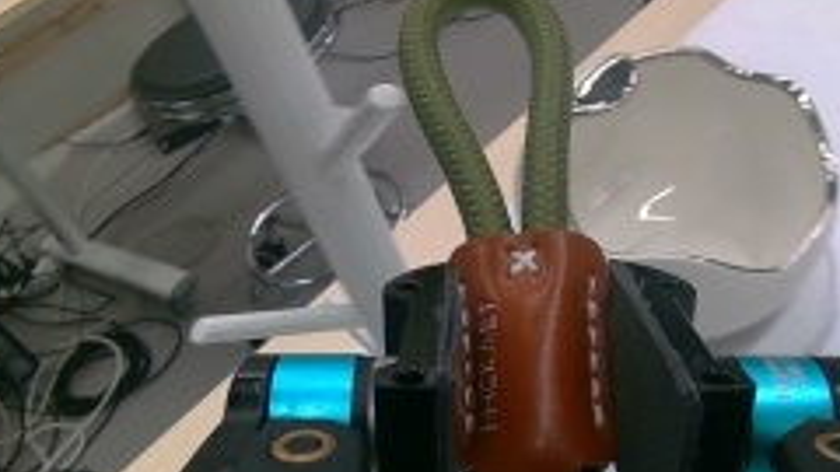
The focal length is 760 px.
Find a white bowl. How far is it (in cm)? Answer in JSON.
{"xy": [698, 155], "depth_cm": 36.0}
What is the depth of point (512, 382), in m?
0.096
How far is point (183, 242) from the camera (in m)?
1.682
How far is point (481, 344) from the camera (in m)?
0.098
